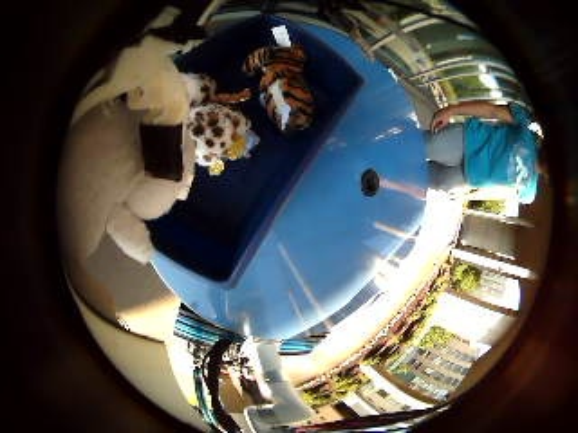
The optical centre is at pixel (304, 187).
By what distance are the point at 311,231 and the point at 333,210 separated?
0.07 metres

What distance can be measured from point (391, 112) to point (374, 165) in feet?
0.75

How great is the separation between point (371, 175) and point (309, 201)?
188 millimetres

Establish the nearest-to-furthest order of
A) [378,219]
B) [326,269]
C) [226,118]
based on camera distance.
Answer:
[226,118], [326,269], [378,219]

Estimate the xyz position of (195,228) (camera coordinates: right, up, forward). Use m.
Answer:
(-0.174, -0.048, 0.188)

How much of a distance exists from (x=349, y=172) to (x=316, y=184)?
92 millimetres

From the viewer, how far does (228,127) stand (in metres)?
0.13

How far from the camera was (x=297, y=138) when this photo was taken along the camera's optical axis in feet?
0.77

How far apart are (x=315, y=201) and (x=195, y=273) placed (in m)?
0.23

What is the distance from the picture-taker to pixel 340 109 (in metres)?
0.16

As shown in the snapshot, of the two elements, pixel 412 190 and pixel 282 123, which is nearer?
pixel 282 123

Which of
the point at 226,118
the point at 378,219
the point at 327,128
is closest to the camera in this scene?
the point at 226,118

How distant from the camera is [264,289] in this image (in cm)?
25.4

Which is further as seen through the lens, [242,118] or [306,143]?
[306,143]

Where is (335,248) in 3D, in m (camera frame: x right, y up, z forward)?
(0.081, -0.118, 0.312)

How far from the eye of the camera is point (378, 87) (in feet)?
1.08

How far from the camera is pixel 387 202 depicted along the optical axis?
0.38m

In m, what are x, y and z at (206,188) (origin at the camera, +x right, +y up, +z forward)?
(-0.151, 0.017, 0.191)

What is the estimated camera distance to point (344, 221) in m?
0.31

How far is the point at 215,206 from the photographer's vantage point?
20.0cm

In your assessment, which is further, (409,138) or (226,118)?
(409,138)

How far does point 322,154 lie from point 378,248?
1.130 ft

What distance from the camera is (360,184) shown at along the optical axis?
32.1 centimetres
